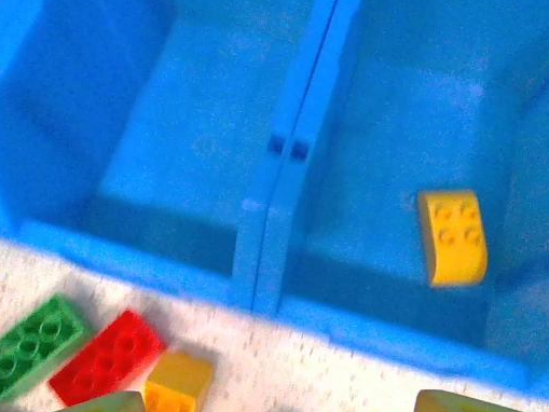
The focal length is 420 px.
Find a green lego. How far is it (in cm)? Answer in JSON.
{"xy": [29, 353], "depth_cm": 25.5}
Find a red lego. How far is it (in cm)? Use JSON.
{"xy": [123, 351], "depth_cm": 25.0}
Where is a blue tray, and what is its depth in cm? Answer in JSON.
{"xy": [444, 92], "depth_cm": 31.2}
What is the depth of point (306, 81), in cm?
19.2
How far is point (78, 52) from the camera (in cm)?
24.4
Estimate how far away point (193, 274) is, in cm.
22.5
